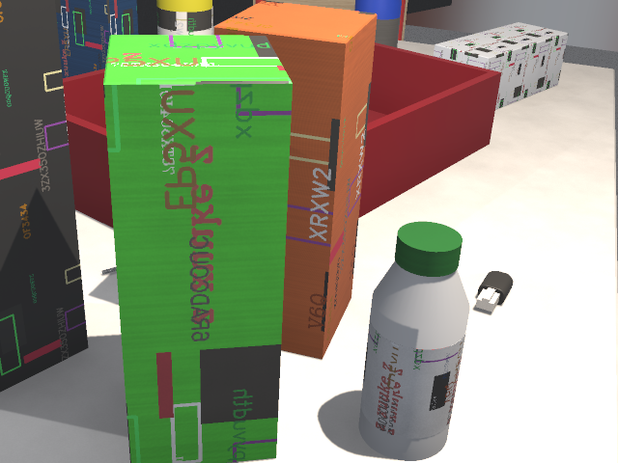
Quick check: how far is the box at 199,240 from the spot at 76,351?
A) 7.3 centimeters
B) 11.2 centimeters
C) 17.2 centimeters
C
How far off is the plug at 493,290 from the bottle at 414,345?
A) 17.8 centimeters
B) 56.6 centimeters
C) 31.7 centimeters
A
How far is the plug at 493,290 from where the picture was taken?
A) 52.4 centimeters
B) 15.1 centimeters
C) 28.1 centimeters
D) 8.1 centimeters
A
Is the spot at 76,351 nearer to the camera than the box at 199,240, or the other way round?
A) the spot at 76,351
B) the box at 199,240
B
